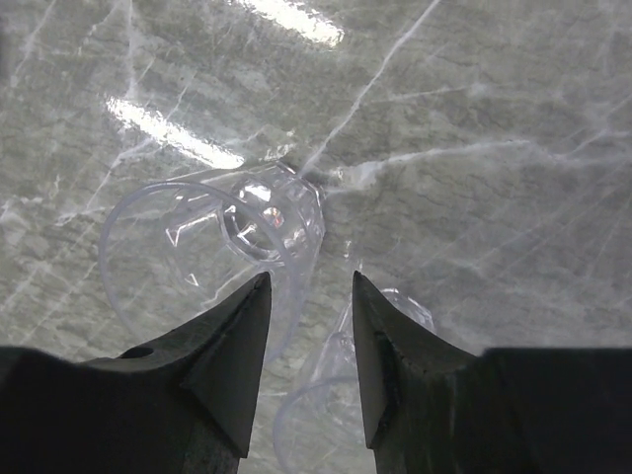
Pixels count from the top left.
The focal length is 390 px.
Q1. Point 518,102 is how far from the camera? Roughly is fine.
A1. approximately 18cm

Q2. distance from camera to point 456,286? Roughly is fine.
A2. approximately 22cm

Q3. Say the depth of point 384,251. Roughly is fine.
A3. approximately 22cm

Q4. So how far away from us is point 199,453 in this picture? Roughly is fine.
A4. approximately 7cm

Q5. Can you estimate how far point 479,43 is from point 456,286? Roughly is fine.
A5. approximately 13cm

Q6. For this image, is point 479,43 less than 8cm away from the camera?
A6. nope

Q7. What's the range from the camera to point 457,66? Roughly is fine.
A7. approximately 18cm

